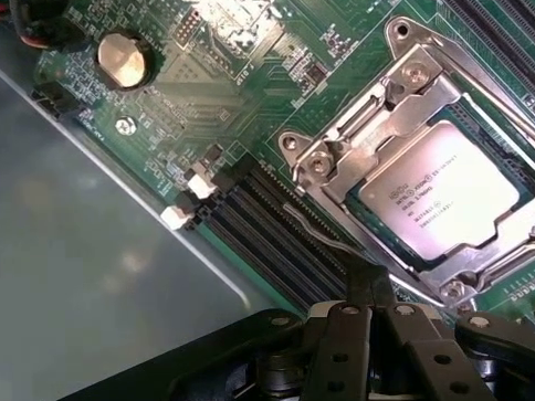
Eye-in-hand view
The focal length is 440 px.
Along the camera's viewing axis, the metal cover seen at (439, 194) is 6 in out.
